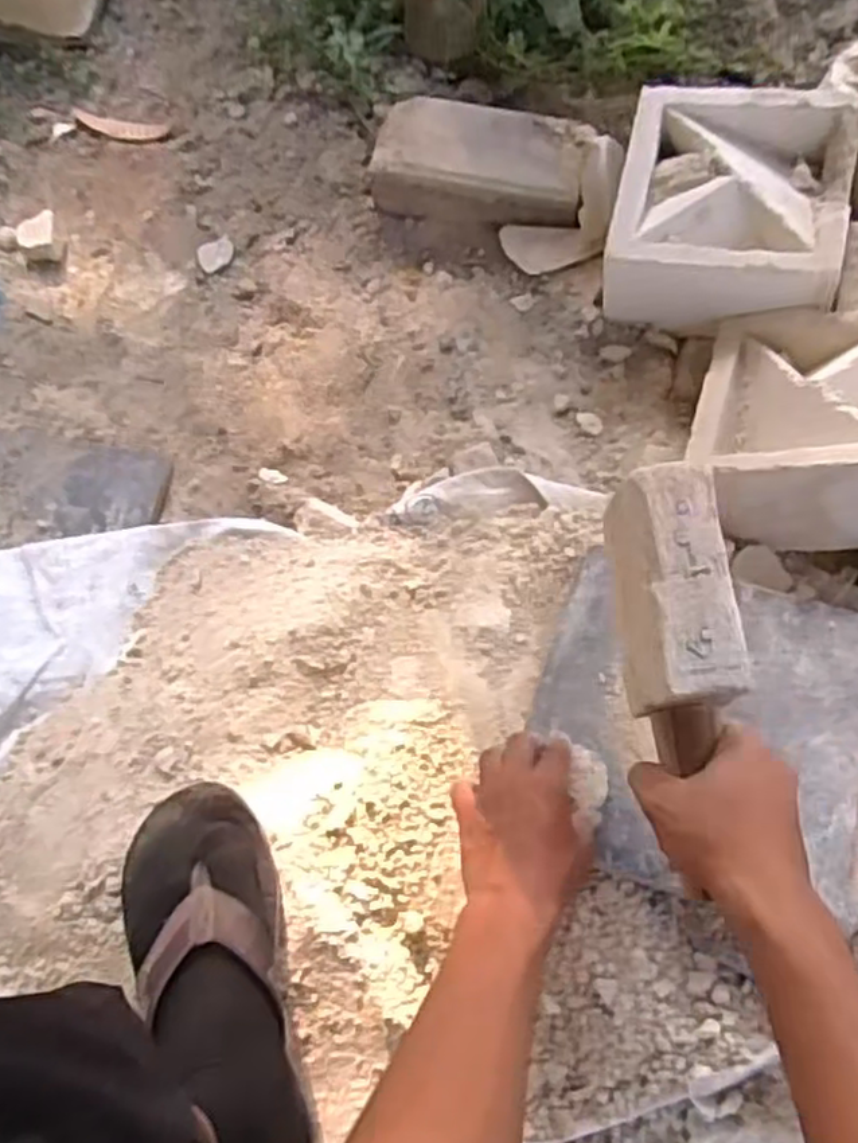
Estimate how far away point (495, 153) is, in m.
0.88
